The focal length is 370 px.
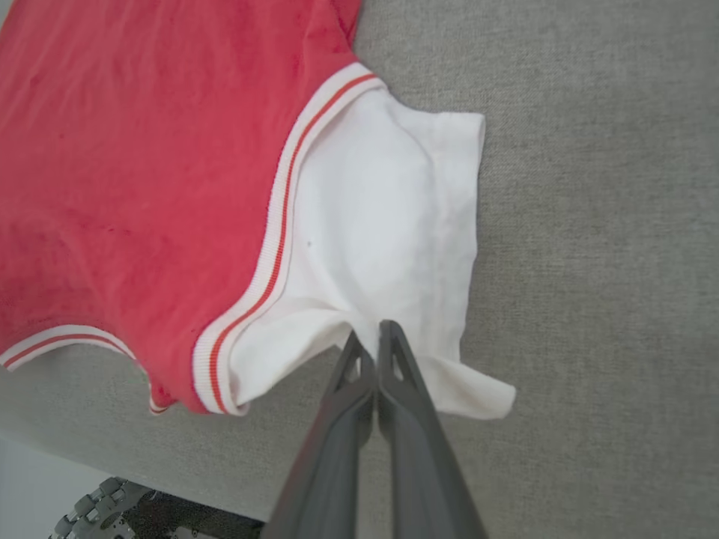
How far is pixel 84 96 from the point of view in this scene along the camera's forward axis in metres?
0.237

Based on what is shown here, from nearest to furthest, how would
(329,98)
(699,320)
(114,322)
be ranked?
(699,320) → (329,98) → (114,322)

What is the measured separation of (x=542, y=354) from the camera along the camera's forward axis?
0.446 feet

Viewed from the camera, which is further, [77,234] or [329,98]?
[77,234]

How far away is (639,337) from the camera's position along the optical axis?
0.124 m

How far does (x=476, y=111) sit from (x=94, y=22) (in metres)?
0.261

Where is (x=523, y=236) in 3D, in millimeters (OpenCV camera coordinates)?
(63, -12, 140)

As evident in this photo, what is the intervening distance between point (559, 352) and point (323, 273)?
0.092m

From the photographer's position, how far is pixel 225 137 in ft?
0.617

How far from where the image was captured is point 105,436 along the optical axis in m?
0.232

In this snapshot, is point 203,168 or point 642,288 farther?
point 203,168

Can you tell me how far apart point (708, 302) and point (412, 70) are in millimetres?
142

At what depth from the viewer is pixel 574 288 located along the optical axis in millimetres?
133

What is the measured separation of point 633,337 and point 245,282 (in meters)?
0.151

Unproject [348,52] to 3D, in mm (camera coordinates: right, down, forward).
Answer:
(-5, -98, 165)

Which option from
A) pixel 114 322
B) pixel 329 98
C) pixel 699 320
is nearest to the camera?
pixel 699 320

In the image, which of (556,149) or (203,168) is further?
(203,168)

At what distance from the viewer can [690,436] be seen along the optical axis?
0.386 feet

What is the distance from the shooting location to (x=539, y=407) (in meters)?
0.136

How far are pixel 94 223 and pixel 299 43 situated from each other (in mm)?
155

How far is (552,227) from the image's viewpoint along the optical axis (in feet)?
0.448

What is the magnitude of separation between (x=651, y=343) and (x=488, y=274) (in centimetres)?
5.9

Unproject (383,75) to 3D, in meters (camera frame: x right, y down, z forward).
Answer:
(0.011, -0.087, 0.165)
